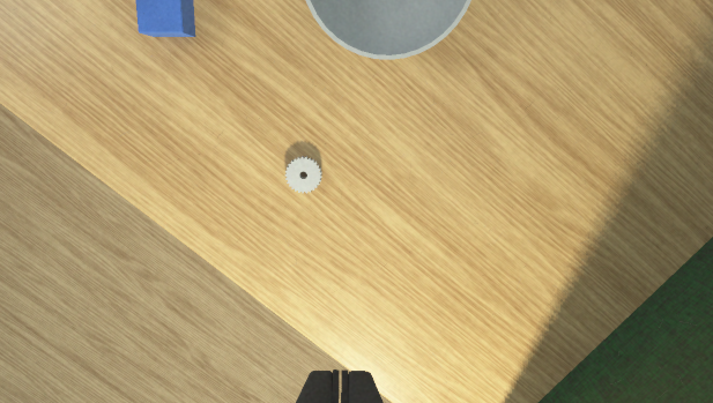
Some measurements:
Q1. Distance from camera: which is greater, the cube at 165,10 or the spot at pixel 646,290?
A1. It would be the spot at pixel 646,290.

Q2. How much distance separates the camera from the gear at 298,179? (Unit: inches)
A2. About 16.6 in.

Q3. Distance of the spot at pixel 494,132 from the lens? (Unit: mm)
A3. The camera is 425 mm from the spot at pixel 494,132.

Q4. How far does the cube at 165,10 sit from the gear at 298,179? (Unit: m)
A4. Roughly 0.160 m.

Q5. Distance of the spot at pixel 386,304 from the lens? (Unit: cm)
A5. Its depth is about 45.6 cm.

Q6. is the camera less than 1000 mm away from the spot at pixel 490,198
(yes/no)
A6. yes

